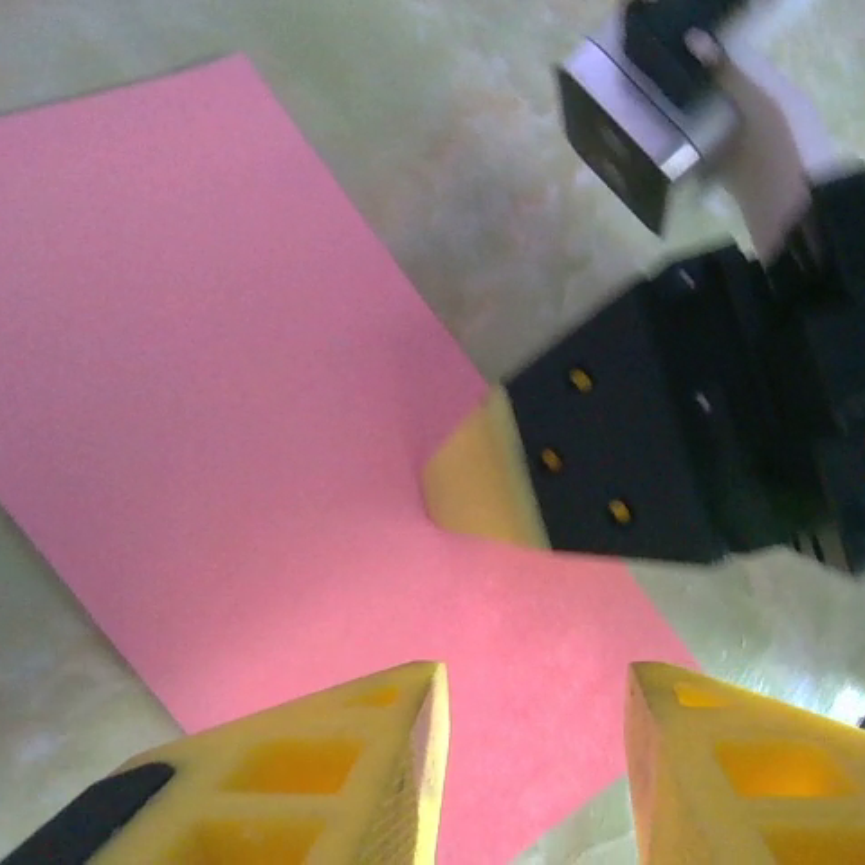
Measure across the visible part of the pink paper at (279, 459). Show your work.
Actual size ≈ 11.2 cm
Edge pixels: (85, 605), (447, 335)
Apparent size = √((447 - 85)² + (605 - 335)²) = 452 px
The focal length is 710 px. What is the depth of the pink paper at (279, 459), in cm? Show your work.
Depth = focal length · actual size / apparent size = 710 · 11.2 / 452 = 17.6 cm
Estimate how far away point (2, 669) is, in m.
0.133
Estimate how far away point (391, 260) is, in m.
0.201
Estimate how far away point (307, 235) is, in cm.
18.7
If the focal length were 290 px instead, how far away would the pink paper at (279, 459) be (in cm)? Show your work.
Depth = focal length · actual size / apparent size = 290 · 11.2 / 452 = 7.2 cm
